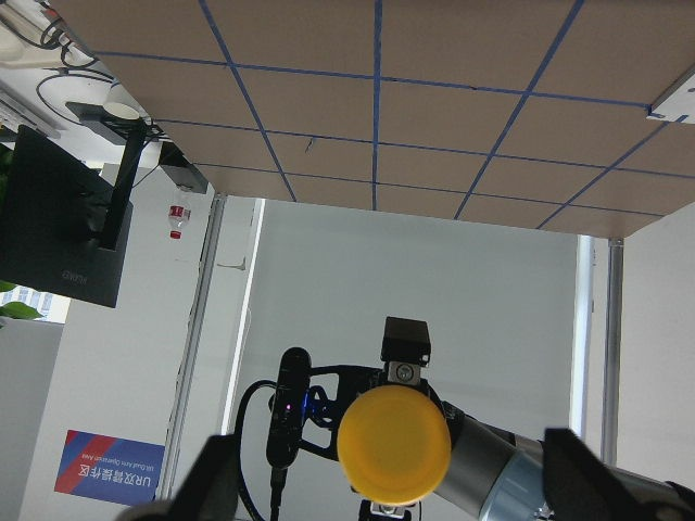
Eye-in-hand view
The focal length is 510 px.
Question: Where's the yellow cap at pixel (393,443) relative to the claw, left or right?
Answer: right

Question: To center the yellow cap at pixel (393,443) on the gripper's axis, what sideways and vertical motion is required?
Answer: right 11mm / down 53mm

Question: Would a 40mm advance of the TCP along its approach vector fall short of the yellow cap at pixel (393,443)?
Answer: yes

